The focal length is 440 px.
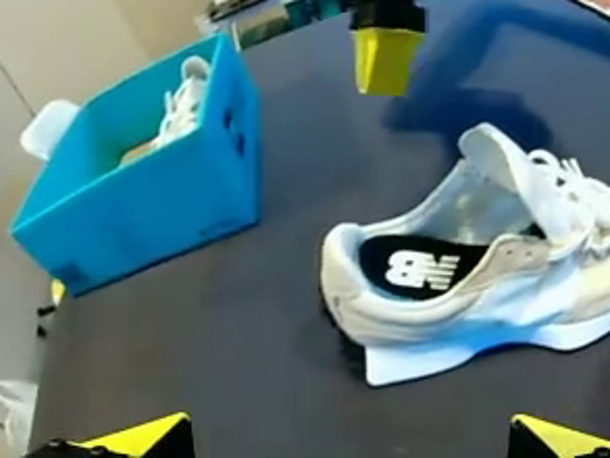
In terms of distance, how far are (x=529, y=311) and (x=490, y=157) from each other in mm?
105

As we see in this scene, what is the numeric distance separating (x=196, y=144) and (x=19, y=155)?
7.064 feet

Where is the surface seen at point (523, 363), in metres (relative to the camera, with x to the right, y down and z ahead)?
(0.160, 0.098, 0.285)

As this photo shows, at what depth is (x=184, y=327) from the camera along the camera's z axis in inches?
17.41

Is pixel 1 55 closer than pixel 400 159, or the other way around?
pixel 400 159

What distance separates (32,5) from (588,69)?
261.6cm

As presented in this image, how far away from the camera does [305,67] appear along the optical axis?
79.5 cm

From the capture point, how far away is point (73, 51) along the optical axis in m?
2.192

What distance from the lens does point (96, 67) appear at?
7.658 ft

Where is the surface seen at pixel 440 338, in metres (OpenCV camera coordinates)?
(0.089, 0.073, 0.277)

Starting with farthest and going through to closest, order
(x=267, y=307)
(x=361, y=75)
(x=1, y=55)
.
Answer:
(x=1, y=55)
(x=267, y=307)
(x=361, y=75)

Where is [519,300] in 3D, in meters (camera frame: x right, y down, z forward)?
(0.136, 0.045, 0.254)

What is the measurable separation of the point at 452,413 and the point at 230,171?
330mm

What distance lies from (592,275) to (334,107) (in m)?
0.468

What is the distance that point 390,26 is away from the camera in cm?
19.2

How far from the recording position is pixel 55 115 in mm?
1688

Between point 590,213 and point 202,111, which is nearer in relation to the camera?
point 590,213

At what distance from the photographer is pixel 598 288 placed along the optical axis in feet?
0.821

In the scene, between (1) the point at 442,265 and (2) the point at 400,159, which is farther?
(2) the point at 400,159

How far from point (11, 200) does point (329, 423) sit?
85.94 inches

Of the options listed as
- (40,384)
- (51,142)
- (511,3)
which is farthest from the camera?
(51,142)

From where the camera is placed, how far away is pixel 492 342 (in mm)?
290

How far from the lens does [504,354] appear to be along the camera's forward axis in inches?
11.66
